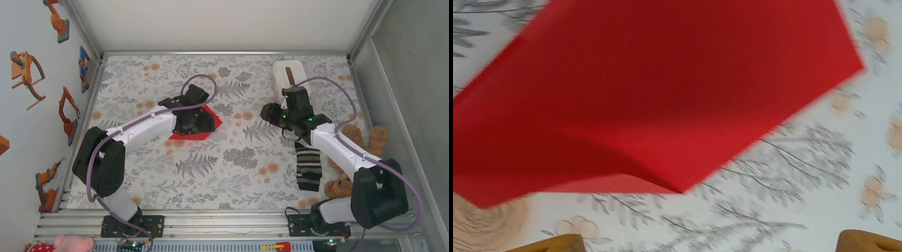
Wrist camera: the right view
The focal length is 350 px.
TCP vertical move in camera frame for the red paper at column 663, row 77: up
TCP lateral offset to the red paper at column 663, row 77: left: 0.02 meters
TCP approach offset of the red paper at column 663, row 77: 0.07 meters
